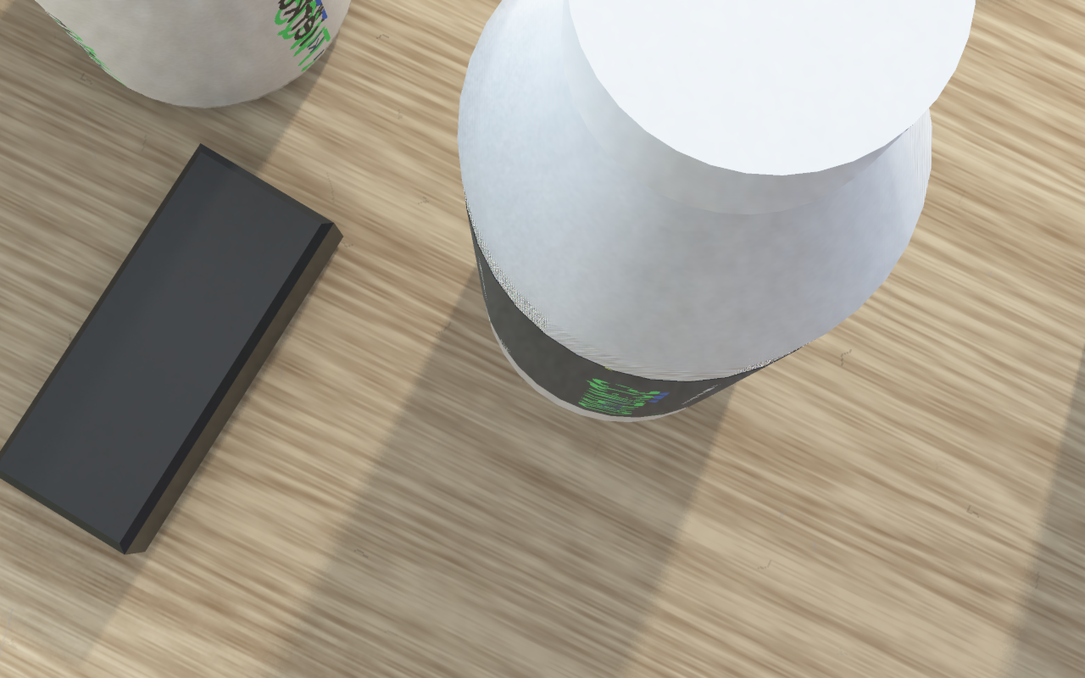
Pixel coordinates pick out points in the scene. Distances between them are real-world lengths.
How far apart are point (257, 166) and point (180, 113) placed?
0.017 metres

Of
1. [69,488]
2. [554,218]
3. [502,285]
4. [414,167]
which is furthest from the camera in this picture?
[414,167]

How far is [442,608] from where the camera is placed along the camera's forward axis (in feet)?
0.726

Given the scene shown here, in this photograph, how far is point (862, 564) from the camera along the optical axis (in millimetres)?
223

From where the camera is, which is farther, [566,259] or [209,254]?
[209,254]

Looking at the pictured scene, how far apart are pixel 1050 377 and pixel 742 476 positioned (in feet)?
0.189

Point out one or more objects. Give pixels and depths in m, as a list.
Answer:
- bottle [692,182]: 0.098 m

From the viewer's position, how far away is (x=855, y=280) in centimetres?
12.7

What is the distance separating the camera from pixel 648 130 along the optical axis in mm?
93

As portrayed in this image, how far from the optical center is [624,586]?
0.222 m

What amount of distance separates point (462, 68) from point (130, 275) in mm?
69

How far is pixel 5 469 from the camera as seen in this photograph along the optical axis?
0.209 meters

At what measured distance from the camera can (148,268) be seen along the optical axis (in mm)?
213

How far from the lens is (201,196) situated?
0.705ft

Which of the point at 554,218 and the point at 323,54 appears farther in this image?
the point at 323,54

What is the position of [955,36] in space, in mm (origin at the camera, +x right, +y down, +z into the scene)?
(30, -22, 94)

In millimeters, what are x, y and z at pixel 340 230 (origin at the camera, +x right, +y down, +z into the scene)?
(-36, -19, 229)

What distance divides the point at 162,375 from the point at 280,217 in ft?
0.106
